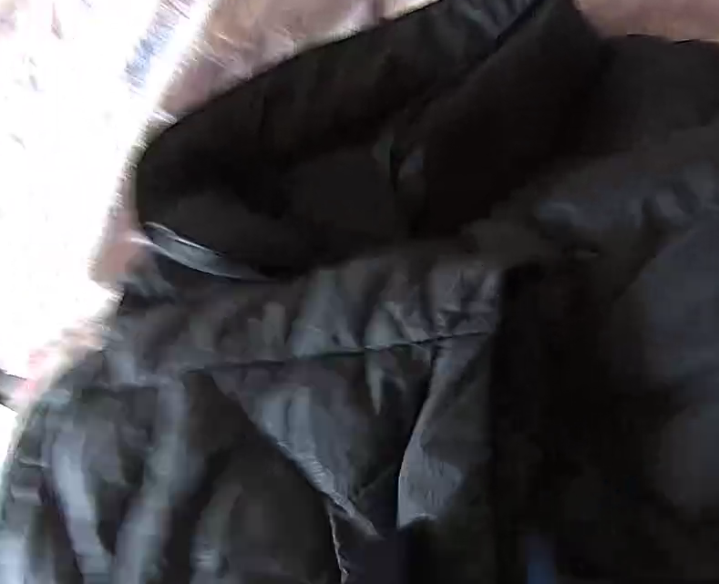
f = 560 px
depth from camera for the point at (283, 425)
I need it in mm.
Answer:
147 mm
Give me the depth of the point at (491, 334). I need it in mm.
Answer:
123 mm
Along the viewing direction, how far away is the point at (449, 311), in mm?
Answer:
131 mm
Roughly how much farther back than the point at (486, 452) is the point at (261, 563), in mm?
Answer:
29 mm
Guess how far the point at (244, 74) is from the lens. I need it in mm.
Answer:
308 mm
